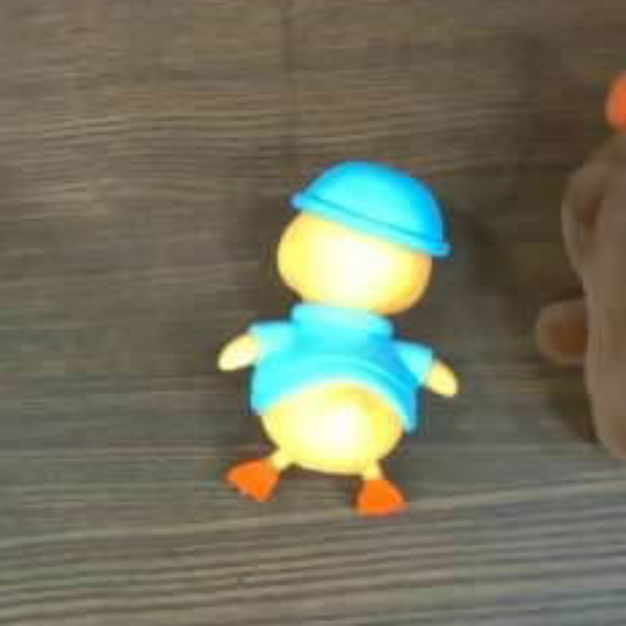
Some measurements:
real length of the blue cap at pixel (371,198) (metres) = 0.04
